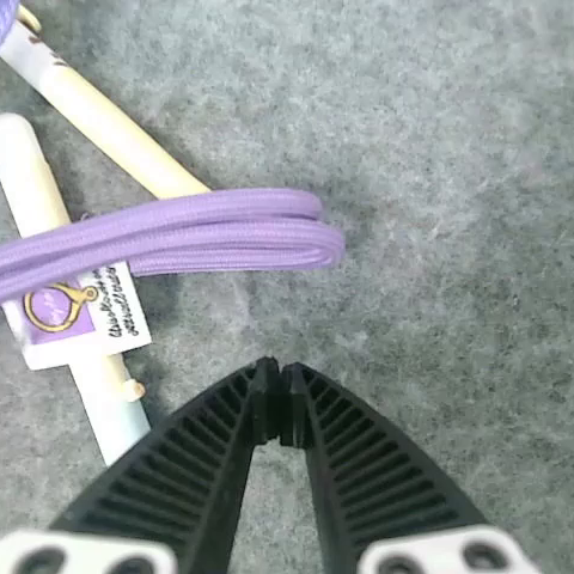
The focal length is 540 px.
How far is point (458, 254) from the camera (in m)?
0.144
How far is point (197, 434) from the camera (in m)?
0.103
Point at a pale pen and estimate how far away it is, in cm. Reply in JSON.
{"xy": [44, 203], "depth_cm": 14.6}
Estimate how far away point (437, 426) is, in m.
0.137
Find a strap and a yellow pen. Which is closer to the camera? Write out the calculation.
Strap: at (146, 245), depth: about 12.5 cm
Yellow pen: at (109, 124), depth: about 15.0 cm
Depths: 12.5 < 15.0
Closer to the camera: strap
